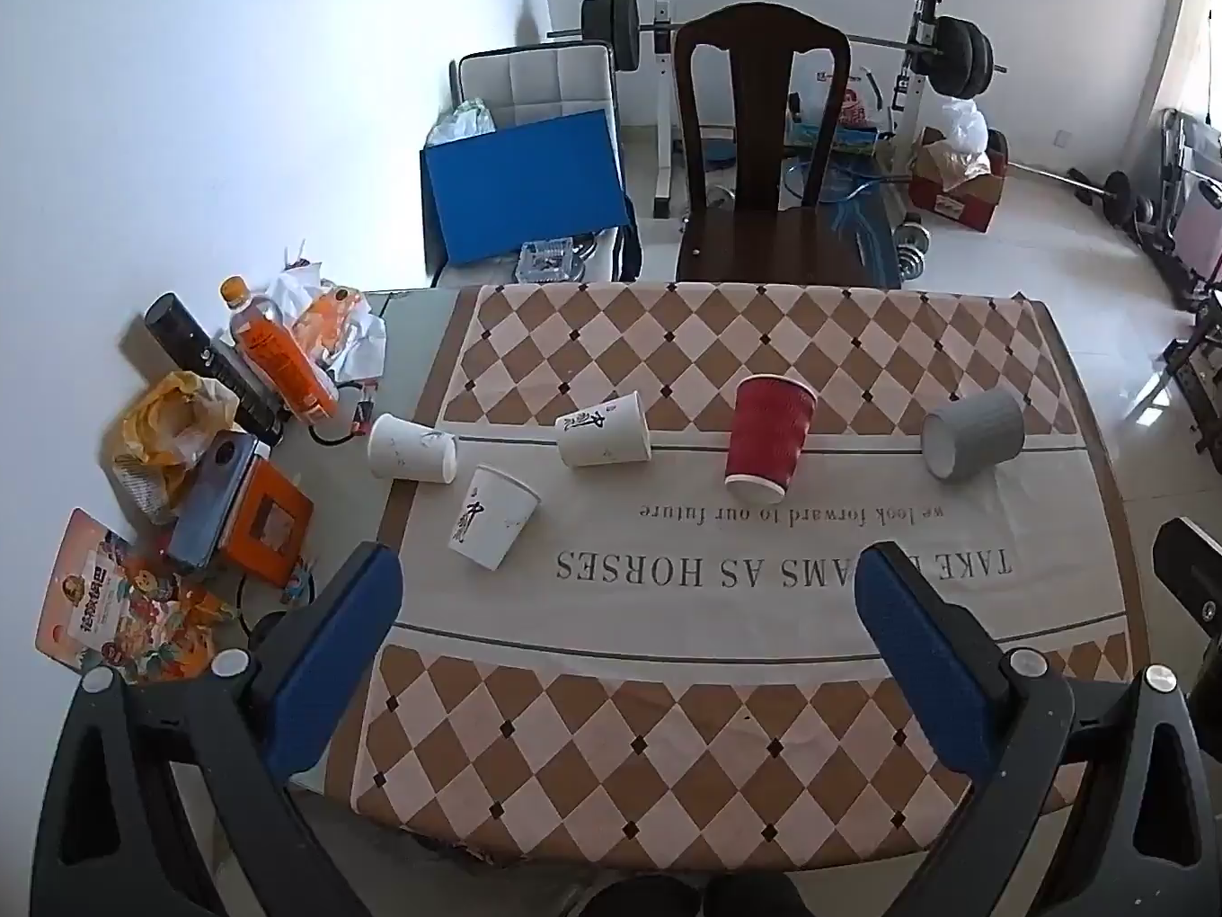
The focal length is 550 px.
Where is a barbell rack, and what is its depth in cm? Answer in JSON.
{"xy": [927, 43], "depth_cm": 154.2}
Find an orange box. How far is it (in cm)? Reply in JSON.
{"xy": [261, 525], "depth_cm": 48.1}
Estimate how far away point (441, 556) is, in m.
0.535
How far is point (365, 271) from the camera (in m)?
0.949
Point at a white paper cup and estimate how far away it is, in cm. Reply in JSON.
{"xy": [604, 428], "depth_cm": 54.5}
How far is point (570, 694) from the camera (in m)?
0.445
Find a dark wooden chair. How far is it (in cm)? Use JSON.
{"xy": [759, 153], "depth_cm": 124.9}
